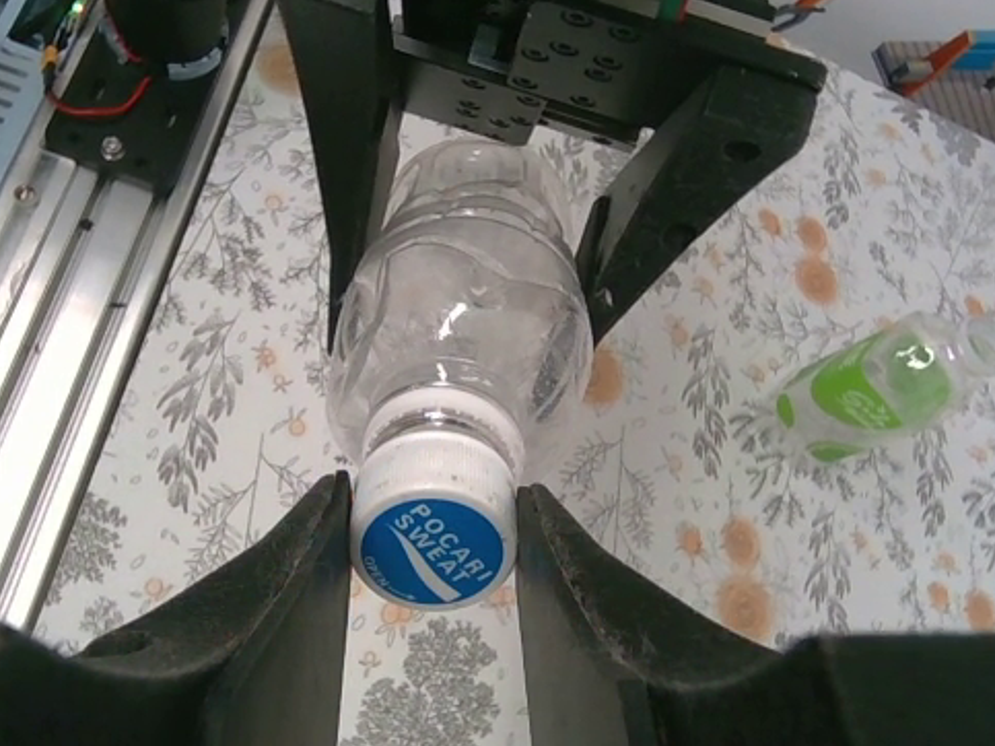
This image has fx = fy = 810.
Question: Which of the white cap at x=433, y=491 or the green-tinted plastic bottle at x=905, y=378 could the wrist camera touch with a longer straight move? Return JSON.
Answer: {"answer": "the green-tinted plastic bottle"}

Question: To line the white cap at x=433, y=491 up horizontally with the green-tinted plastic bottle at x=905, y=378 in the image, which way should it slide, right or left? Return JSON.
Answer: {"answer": "right"}

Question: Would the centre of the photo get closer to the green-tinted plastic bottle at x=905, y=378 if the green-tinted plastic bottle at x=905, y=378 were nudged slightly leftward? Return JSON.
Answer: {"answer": "yes"}

